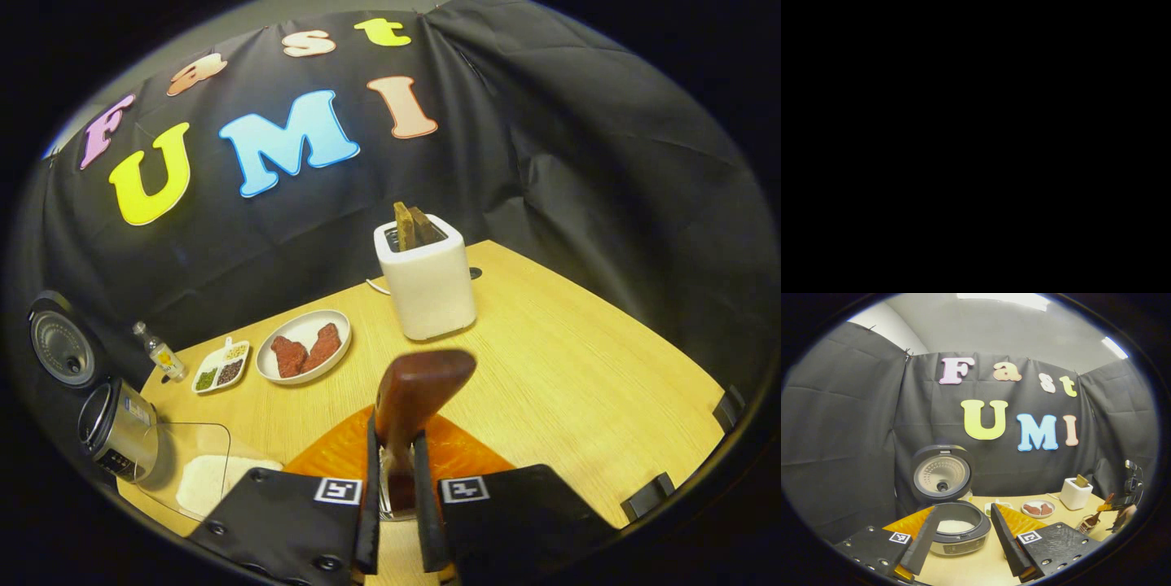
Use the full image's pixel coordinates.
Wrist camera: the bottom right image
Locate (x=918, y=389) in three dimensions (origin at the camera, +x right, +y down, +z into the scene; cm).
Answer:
(-48.4, -48.9, 96.0)

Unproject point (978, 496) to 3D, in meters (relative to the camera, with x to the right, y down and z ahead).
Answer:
(0.025, 0.491, 0.907)

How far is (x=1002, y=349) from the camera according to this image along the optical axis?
83.22 inches

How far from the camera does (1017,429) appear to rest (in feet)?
3.096

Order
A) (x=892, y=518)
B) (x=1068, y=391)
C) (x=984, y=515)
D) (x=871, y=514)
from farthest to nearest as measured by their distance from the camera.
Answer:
(x=1068, y=391) → (x=892, y=518) → (x=871, y=514) → (x=984, y=515)

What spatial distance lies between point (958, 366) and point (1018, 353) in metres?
2.064

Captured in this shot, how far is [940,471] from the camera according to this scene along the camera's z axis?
46.2 centimetres

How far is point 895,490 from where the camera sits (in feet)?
2.781

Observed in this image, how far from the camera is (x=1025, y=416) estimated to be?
954 mm

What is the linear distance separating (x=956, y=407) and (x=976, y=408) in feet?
0.517

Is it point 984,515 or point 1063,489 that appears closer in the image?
point 984,515

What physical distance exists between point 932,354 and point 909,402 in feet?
2.178

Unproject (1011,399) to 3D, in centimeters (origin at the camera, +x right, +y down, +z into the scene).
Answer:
(29.3, -36.1, 96.9)

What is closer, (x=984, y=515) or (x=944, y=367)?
(x=984, y=515)

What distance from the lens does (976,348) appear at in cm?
222.5

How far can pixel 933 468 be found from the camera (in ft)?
1.462

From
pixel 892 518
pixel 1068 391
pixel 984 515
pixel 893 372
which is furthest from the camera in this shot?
pixel 1068 391

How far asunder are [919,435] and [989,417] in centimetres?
55.3

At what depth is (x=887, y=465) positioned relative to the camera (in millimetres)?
780

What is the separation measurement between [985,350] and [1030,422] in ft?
8.116

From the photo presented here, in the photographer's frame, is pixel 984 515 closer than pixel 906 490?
Yes

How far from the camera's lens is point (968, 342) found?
2.066 metres

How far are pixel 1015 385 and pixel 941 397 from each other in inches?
24.64
